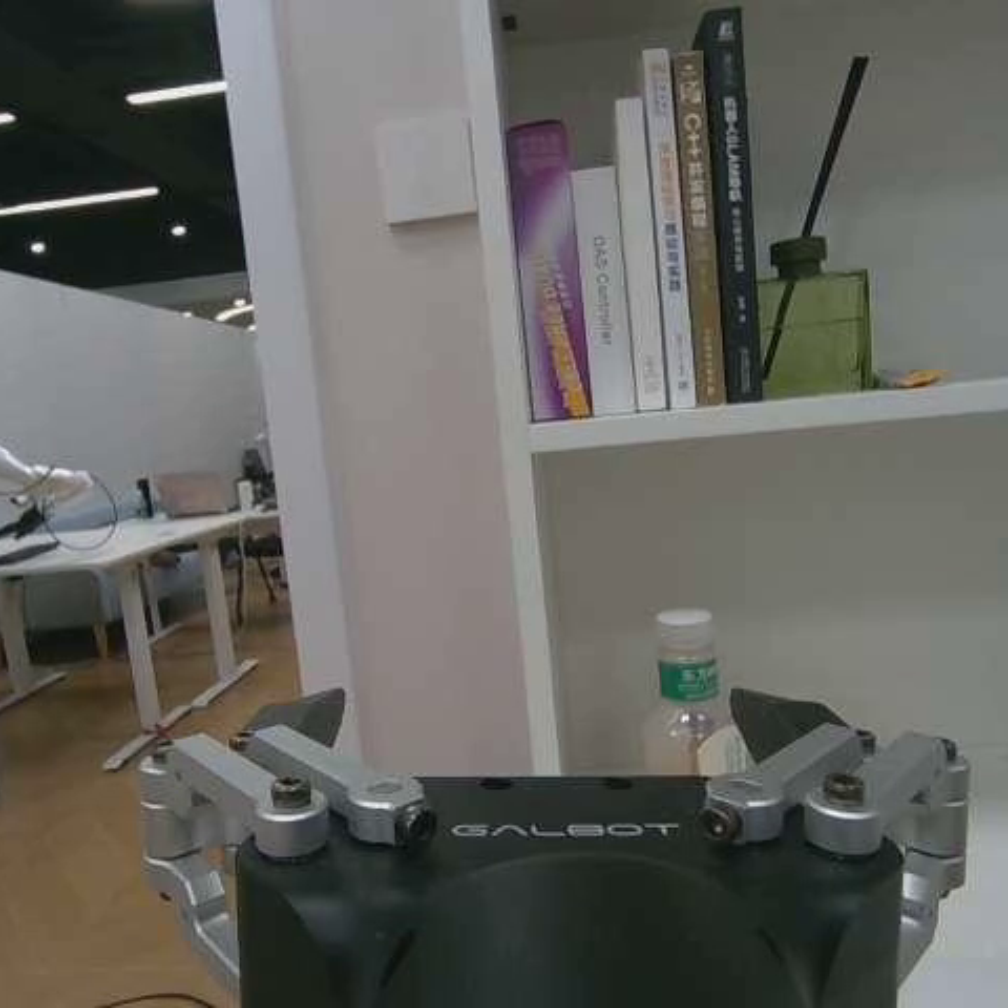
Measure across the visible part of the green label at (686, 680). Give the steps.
Physical size ≈ 3.9 cm
Edge pixels: (661, 682), (717, 679)
Apparent size = sqrt((717 - 661)^2 + (682 - 679)^2) = 56 px
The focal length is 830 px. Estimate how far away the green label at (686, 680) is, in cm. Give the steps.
Depth = focal length * physical size / apparent size = 830 * 3.9 / 56 = 57.8 cm
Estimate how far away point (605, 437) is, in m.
0.53
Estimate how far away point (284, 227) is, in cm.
77.0
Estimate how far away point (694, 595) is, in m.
0.78
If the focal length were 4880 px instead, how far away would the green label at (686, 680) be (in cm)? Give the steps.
Depth = focal length * physical size / apparent size = 4880 * 3.9 / 56 = 339.9 cm
